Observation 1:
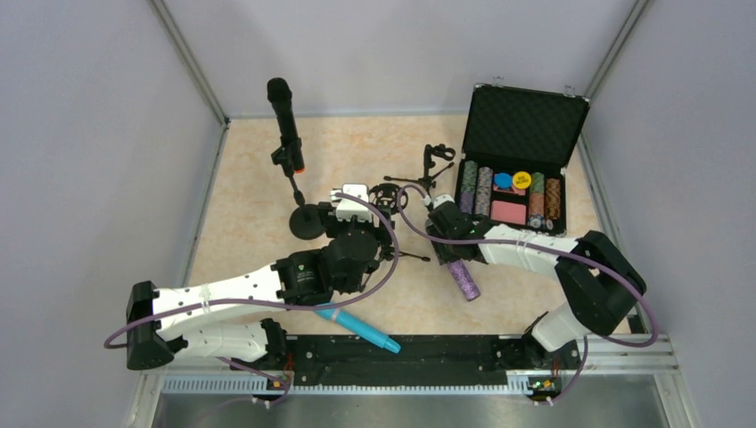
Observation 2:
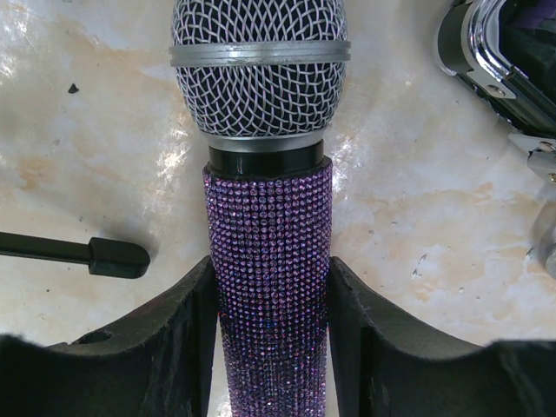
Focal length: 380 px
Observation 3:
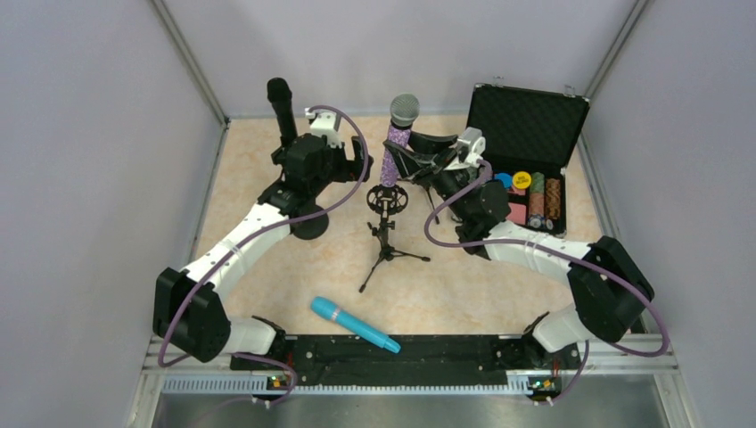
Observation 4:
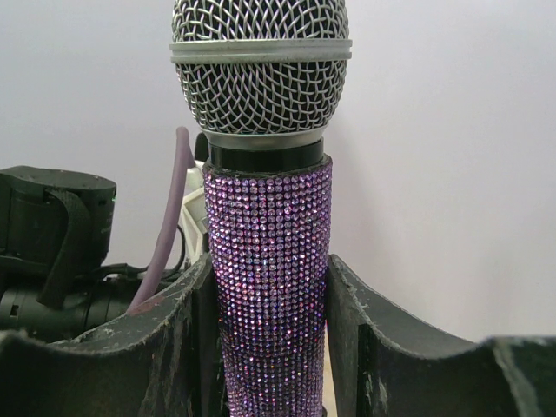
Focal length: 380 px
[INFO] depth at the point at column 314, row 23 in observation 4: 8.7 cm.
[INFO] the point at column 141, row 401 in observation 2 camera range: 6.2 cm.
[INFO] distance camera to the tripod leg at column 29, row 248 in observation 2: 12.3 cm.
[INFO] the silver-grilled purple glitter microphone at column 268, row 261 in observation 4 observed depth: 10.7 cm.
